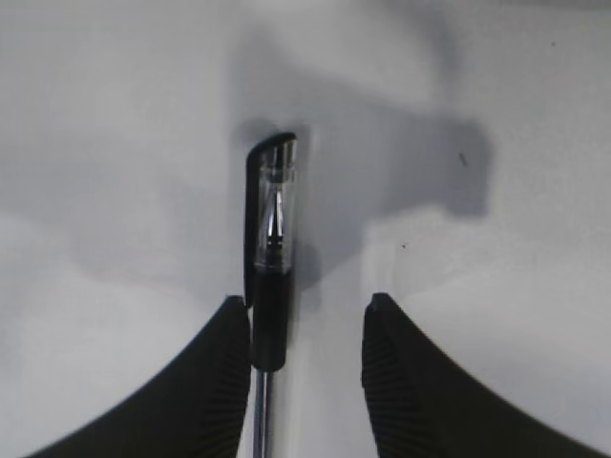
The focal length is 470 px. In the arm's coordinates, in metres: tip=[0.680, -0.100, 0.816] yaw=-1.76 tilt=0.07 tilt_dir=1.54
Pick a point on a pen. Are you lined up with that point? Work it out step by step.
Pen: pixel (272, 248)
Going straight down, the gripper lands at: (305, 276)
Gap right in the image ≈ -0.008 m
Gap up in the image ≈ 0.012 m
Image right, in the arm's axes = (cos(yaw), sin(yaw)) = (cos(-1.76), sin(-1.76)) = (-0.188, -0.982)
Image up, in the arm's axes = (-sin(yaw), cos(yaw)) = (0.982, -0.188)
Move = gap right × image right + gap up × image up = -0.008 × (-0.188, -0.982) + 0.012 × (0.982, -0.188) = (0.013, 0.006) m
Target = tip + move = (0.680, -0.100) + (0.013, 0.006) = (0.693, -0.094) m
Distance to move = √(0.013² + 0.006²) = 0.014 m
Lined up (within 0.02 m)? 0.014 < 0.02, so yes
